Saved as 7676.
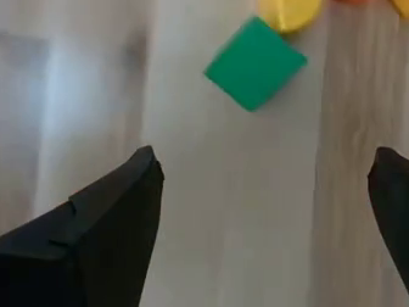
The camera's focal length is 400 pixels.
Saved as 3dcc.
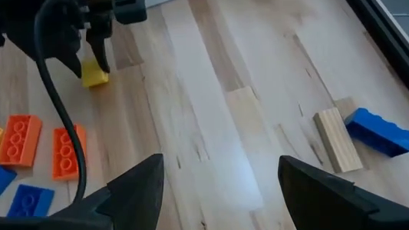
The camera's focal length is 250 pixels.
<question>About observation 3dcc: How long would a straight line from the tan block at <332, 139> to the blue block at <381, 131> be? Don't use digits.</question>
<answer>Five centimetres</answer>
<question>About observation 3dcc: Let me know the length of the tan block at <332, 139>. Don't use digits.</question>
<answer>Seven centimetres</answer>
